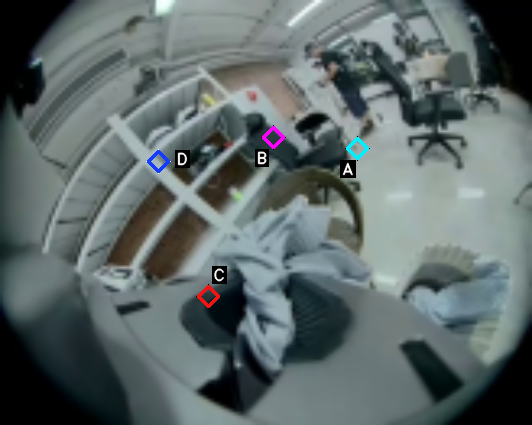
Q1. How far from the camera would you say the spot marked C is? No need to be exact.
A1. About 47 mm.

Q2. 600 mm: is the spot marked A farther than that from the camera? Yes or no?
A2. Yes.

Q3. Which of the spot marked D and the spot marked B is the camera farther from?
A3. I think the spot marked B.

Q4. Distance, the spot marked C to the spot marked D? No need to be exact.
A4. It's about 1125 mm.

